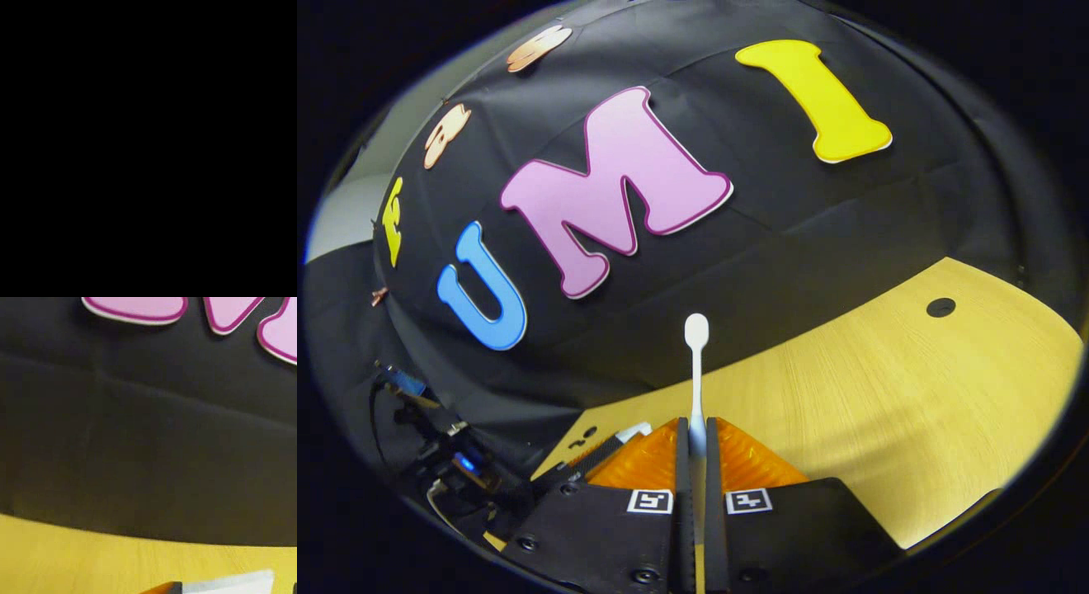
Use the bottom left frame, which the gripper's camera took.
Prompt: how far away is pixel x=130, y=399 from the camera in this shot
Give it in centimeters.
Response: 39.5 cm.

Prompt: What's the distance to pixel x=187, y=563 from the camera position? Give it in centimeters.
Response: 39.7 cm.

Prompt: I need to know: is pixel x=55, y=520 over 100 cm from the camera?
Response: No.

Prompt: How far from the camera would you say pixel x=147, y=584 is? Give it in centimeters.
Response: Depth: 34.2 cm.

